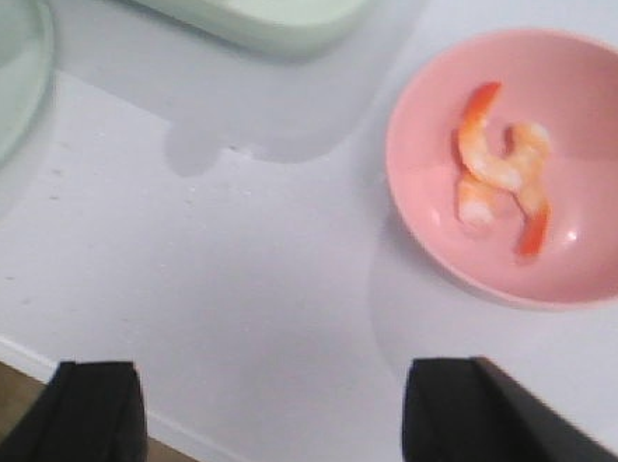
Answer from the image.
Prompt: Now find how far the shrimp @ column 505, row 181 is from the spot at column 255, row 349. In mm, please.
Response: 144

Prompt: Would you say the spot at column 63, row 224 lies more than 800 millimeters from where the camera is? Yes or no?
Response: No.

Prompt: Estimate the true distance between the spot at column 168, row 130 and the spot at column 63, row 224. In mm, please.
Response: 74

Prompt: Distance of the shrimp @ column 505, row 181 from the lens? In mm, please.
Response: 339

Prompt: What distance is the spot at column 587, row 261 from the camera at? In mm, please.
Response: 327

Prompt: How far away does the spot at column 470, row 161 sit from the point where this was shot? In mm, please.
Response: 339

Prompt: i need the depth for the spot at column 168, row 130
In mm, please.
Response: 366

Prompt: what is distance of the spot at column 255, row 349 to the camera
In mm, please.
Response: 326

